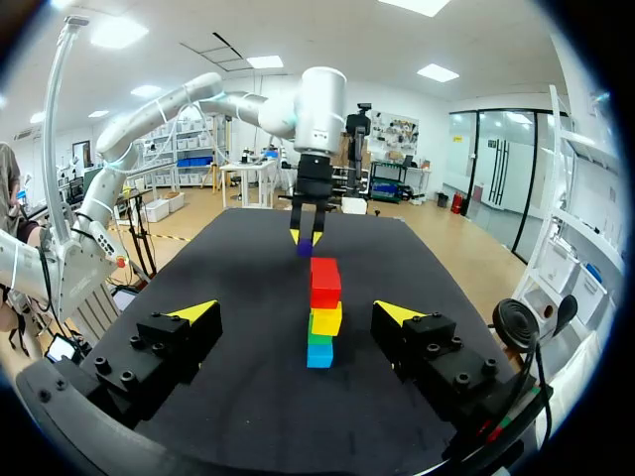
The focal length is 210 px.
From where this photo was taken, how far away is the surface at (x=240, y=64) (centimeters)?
293.3
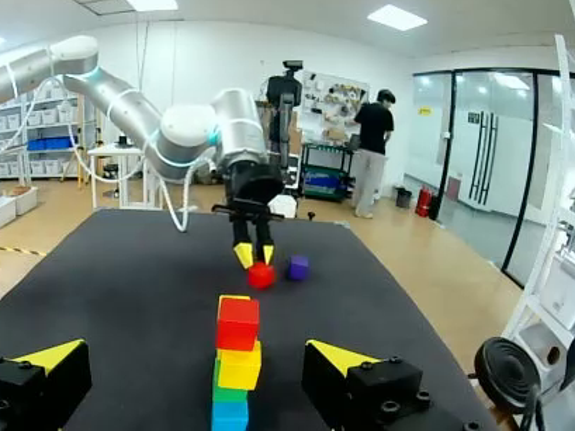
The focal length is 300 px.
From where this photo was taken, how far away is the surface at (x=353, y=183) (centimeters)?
465.6
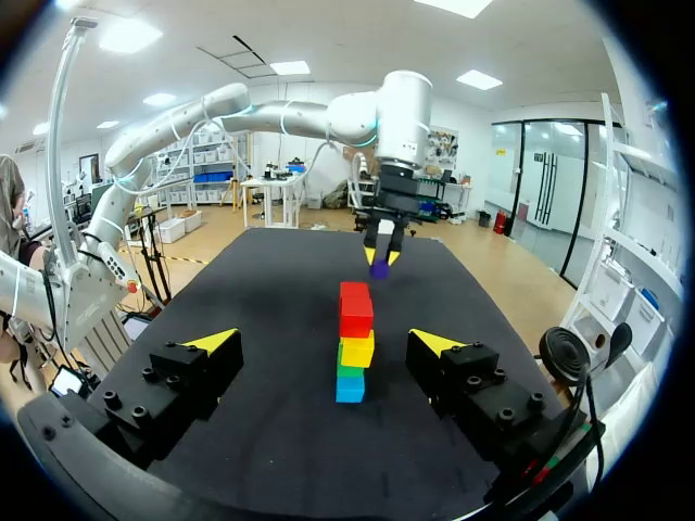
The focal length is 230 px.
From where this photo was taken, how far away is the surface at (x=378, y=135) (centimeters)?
38.2
